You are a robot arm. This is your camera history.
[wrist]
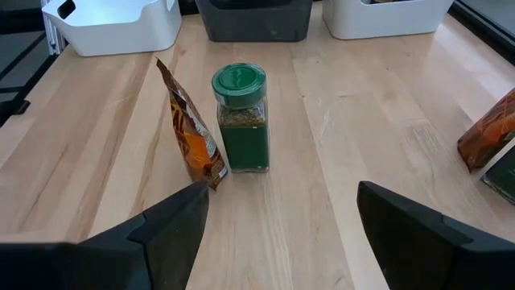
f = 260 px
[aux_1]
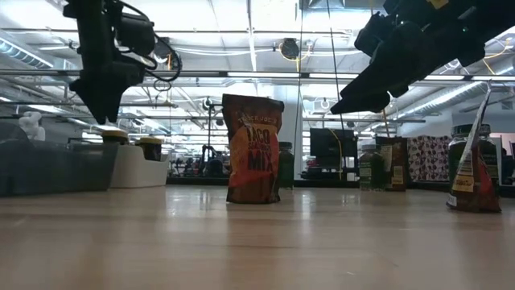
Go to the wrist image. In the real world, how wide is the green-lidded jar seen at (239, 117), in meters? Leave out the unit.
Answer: 0.043
